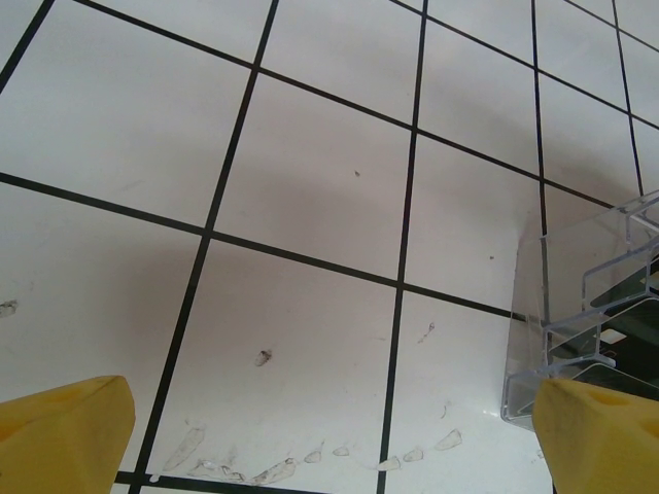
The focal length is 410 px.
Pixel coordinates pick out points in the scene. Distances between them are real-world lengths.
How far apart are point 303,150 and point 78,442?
0.17 m

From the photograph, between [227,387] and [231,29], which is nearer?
[227,387]

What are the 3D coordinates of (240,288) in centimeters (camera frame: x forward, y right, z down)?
(18.3, -3.9, 1.8)

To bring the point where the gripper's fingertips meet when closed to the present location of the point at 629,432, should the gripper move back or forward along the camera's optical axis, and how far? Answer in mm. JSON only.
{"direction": "back", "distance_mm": 27}

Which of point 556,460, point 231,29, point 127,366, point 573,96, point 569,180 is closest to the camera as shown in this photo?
point 556,460

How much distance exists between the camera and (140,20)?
0.678 feet

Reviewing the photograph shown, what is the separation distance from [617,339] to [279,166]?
181 mm

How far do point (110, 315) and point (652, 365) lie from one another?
244 mm

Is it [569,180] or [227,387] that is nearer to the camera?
[227,387]

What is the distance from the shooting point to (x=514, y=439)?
0.681 feet

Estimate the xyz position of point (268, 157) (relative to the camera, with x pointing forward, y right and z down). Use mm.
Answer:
(208, -30, -47)

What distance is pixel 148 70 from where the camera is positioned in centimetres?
20.0

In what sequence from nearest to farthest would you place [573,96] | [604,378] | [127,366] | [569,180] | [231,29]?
[127,366], [604,378], [231,29], [569,180], [573,96]

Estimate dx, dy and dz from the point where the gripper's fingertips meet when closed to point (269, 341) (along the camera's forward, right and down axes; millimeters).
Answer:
(87, -27, 6)

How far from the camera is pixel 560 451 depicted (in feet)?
0.27

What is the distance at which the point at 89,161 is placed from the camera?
0.581 feet

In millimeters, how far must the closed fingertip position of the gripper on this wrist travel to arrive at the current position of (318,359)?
93

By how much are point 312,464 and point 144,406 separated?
73 mm

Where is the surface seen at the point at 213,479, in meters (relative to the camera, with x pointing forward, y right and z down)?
(0.157, -0.044, 0.089)

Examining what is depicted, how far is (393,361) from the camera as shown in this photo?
198 millimetres

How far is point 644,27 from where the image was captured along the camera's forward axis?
0.39 metres

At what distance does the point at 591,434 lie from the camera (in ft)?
0.25

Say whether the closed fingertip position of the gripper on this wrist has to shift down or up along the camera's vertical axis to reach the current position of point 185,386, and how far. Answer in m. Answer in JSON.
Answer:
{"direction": "down", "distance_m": 0.021}

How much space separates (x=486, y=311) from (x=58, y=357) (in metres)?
0.20

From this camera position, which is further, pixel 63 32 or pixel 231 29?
pixel 231 29

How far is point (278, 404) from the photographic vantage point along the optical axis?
174 mm

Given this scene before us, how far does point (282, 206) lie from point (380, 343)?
0.08m
